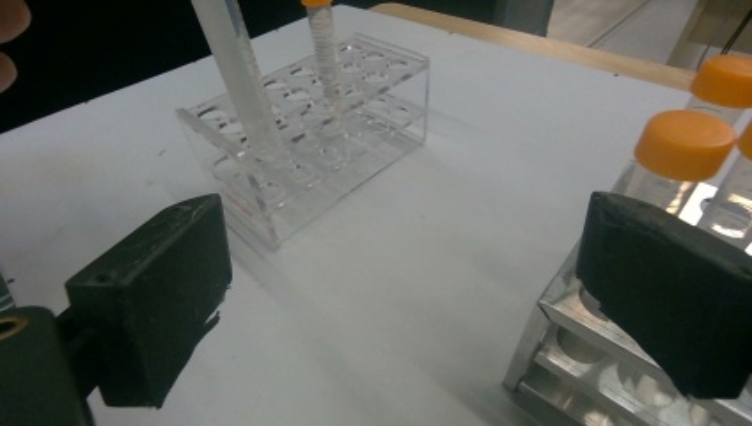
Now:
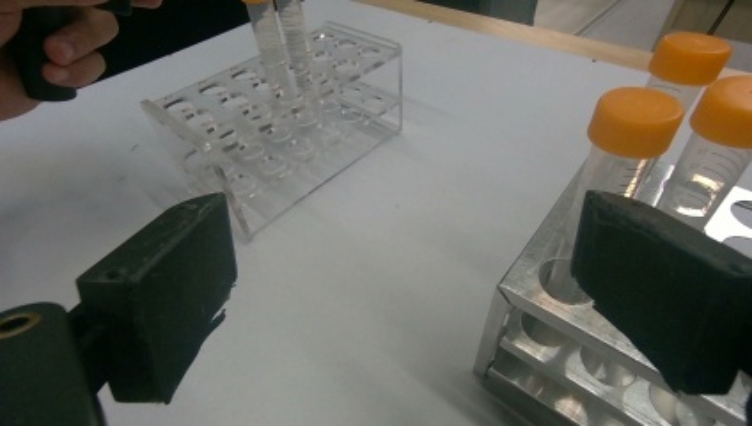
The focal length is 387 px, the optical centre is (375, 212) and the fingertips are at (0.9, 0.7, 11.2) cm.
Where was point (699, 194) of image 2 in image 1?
[740, 215]
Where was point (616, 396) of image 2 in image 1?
[653, 415]
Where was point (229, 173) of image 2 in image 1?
[259, 181]
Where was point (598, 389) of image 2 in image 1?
[635, 407]
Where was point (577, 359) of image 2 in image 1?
[614, 376]
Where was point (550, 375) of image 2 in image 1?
[584, 390]
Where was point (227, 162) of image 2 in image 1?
[257, 170]
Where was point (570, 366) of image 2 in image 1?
[606, 383]
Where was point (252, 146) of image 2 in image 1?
[282, 155]
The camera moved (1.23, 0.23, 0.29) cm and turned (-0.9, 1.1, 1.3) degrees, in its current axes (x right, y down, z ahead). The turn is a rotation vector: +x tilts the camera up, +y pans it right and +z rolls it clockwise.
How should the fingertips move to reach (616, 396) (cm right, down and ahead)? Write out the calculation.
Same point in image 1: (653, 415)
Lens distortion: small
With the camera's turn undone = (653, 415) rotated by (0.9, -1.1, -1.3) degrees = (644, 399)
Shift in x = 644 - 616 = 28 px
Pixels from centre = 644 - 375 = 269 px
Depth = (focal length * move right - pixels from centre * move ahead) / shift = (387 * 1.23 - 269 * 0.29) / 28 = (476.01 - 78.01) / 28 = 398 / 28 = 14.2 cm
Right of the camera = (x - centre x) * depth / focal length = (616 - 375) * 14.2 / 387 = 8.8 cm
Down from the camera = (y - centre y) * depth / focal length = (396 - 212) * 14.2 / 387 = 6.8 cm
From the fingertips = (right, down, depth) - fingertips = (8.8, 6.8, 14.2) - (0.9, 0.7, 11.2) = (7.9, 6.1, 3.0) cm
Between the fingers? no
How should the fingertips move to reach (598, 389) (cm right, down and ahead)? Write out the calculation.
Same point in image 1: (635, 407)
Lens distortion: small
With the camera's turn undone = (635, 407) rotated by (0.9, -1.1, -1.3) degrees = (627, 391)
Shift in x = 627 - 598 = 29 px
Pixels from centre = 627 - 375 = 252 px
Depth = (focal length * move right - pixels from centre * move ahead) / shift = (387 * 1.23 - 252 * 0.29) / 29 = (476.01 - 73.08) / 29 = 402.93 / 29 = 13.9 cm
Right of the camera = (x - centre x) * depth / focal length = (598 - 375) * 13.9 / 387 = 8.0 cm
Down from the camera = (y - centre y) * depth / focal length = (389 - 212) * 13.9 / 387 = 6.4 cm
From the fingertips = (right, down, depth) - fingertips = (8.0, 6.4, 13.9) - (0.9, 0.7, 11.2) = (7.1, 5.7, 2.7) cm
Between the fingers? no
